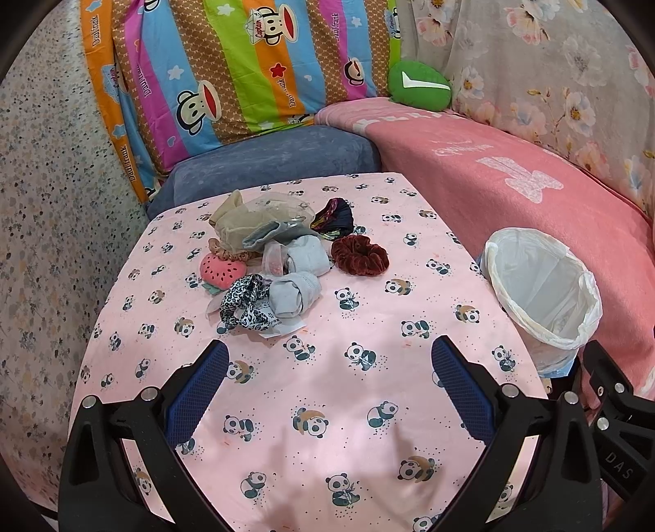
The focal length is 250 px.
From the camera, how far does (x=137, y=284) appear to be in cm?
37.5

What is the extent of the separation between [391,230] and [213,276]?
0.965 feet

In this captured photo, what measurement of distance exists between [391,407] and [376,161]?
84.4 centimetres

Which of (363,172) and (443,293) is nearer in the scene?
(443,293)

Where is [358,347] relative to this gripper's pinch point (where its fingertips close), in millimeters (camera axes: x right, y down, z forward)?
(35, 57, 143)

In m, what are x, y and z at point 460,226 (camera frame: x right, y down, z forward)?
(0.345, -0.104, 0.588)

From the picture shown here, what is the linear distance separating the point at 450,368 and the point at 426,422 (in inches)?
6.55

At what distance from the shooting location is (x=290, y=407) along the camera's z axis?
226 mm

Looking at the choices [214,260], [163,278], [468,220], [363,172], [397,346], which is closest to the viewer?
[397,346]

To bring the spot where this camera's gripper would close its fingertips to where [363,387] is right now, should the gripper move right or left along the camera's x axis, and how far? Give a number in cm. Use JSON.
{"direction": "right", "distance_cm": 3.6}

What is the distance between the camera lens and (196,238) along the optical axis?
45.5 cm

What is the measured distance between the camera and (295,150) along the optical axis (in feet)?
2.627

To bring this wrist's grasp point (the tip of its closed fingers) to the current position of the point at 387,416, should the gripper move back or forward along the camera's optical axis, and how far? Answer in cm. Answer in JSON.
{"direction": "forward", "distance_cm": 8.2}

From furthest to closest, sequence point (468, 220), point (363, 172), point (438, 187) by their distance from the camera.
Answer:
1. point (363, 172)
2. point (438, 187)
3. point (468, 220)

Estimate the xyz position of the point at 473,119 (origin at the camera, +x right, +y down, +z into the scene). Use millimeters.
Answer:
(758, -765, 990)

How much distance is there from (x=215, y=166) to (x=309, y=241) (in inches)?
23.66

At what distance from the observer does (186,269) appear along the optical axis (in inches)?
15.29

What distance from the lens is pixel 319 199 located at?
50.4 cm

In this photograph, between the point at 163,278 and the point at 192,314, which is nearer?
the point at 192,314

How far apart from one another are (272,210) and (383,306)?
0.196 meters

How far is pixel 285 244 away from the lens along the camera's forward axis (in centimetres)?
34.5

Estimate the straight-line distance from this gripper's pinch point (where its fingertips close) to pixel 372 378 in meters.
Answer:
0.149

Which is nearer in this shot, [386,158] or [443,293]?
[443,293]

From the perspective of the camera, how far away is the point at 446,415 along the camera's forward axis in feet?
0.665

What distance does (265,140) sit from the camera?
3.060 feet

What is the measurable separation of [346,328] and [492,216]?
1.461ft

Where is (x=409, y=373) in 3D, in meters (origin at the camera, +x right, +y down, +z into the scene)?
(0.087, 0.115, 0.244)
